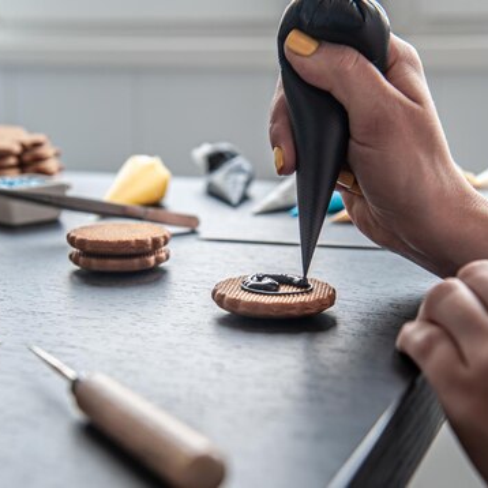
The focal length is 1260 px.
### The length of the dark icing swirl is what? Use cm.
3.6

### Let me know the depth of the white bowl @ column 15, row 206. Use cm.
86.3

